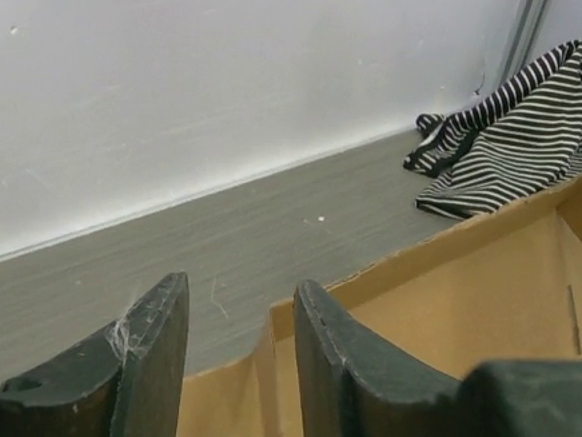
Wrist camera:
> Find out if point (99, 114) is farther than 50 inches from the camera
No.
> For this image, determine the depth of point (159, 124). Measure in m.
~0.591 metres.
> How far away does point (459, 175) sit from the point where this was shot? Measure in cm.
~66.9 centimetres.
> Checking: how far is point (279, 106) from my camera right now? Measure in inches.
~26.3 inches.
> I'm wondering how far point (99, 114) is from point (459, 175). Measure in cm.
~43.6 centimetres.
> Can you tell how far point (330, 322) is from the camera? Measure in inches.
~4.2 inches.
